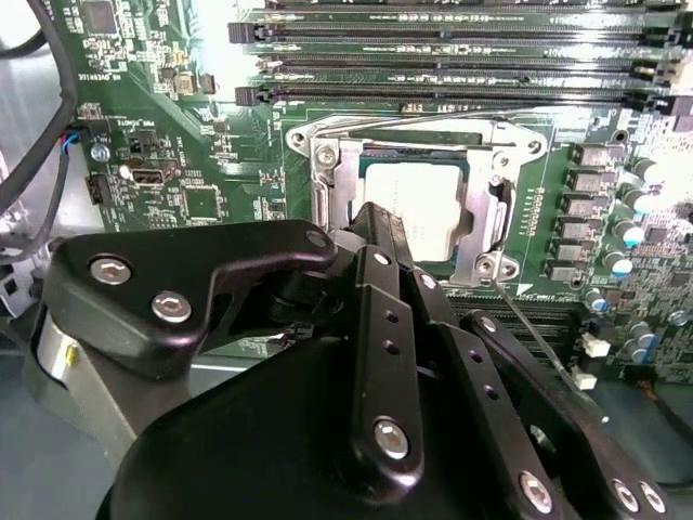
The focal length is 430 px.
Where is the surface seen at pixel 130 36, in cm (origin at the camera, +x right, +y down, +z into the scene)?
(-8.3, -8.5, 16.4)

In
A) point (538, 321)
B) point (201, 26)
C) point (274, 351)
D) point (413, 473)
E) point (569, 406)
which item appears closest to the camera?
point (413, 473)

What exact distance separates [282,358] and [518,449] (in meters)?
0.045

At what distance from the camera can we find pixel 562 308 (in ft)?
0.653

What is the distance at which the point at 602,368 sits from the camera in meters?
0.219

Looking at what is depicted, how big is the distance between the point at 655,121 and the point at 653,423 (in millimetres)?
137

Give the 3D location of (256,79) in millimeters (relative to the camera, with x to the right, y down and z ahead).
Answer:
(-34, -68, 165)

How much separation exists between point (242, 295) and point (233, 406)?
3.8cm

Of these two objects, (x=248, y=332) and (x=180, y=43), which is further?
(x=180, y=43)

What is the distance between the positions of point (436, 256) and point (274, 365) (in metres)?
0.123

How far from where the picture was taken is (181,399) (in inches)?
2.83

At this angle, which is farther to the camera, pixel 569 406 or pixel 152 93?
pixel 152 93

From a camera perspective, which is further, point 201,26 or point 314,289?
point 201,26

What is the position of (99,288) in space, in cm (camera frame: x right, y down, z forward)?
(-4.0, 0.5, 7.0)

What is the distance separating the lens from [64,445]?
0.621 ft

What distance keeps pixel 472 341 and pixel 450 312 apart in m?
0.016

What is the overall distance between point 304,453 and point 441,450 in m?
0.026

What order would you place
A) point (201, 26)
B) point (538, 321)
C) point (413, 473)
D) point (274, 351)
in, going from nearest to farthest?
point (413, 473) < point (201, 26) < point (538, 321) < point (274, 351)

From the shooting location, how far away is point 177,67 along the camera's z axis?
0.552 ft

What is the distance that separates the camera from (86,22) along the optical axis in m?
0.163

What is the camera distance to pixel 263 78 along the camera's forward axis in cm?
16.4

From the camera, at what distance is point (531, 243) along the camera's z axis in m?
0.190

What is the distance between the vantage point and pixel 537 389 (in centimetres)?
10.5
